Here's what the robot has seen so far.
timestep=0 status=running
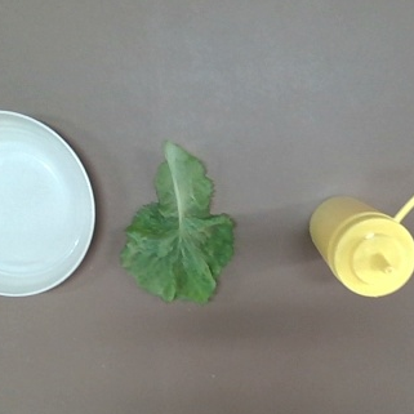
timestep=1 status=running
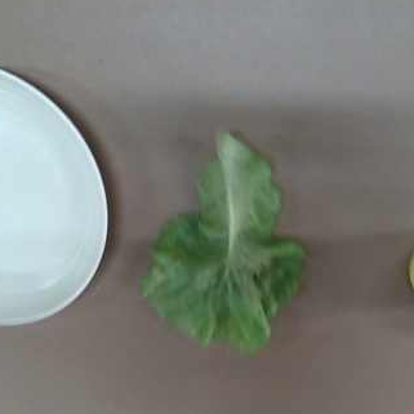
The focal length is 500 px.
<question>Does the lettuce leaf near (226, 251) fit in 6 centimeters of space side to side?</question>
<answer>No</answer>
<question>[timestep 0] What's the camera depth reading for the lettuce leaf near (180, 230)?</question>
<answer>About 53.0 centimeters</answer>
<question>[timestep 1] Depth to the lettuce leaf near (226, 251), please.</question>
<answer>About 37.2 centimeters</answer>
